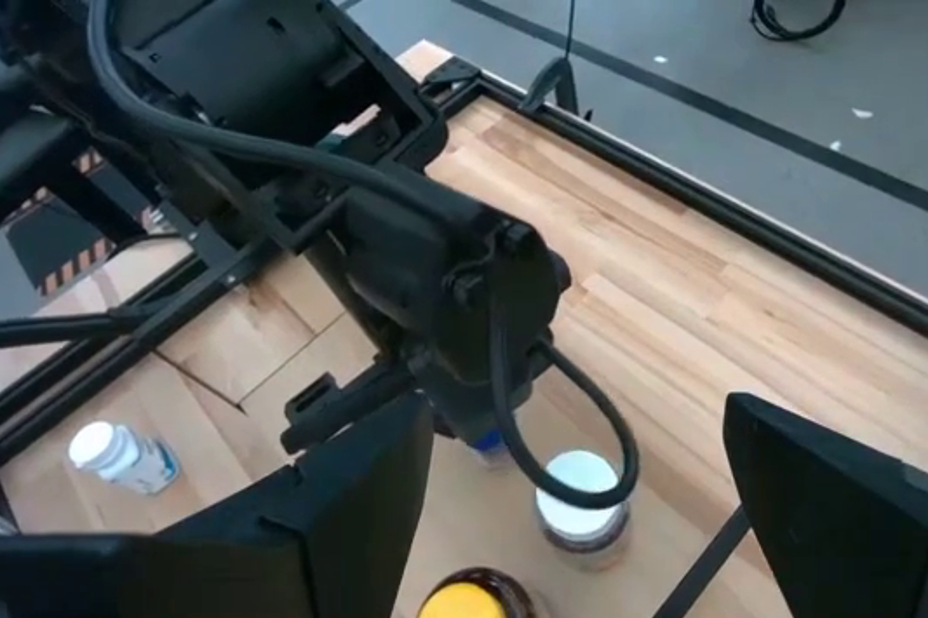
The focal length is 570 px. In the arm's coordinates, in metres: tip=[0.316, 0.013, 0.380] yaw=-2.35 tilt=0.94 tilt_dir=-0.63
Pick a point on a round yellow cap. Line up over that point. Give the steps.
Round yellow cap: at (464, 603)
Where the gripper would land: (645, 606)
Offset right in the picture ≈ -0.090 m
Offset up in the picture ≈ -0.010 m
Picture right, in the arm's axes = (cos(yaw), sin(yaw)) = (cos(-2.35), sin(-2.35)) = (-0.703, -0.711)
Picture up, in the arm's axes = (-sin(yaw), cos(yaw)) = (0.711, -0.703)
Move = offset right × picture right + offset up × picture up = -0.090 × (-0.703, -0.711) + (-0.010) × (0.711, -0.703) = (0.056, 0.071) m
New position = tip + move = (0.316, 0.013) + (0.056, 0.071) = (0.372, 0.084) m
Length of the move = √(0.056² + 0.071²) = 0.090 m
Lined up before moving (within 0.02 m)? 0.090 ≥ 0.02, so no
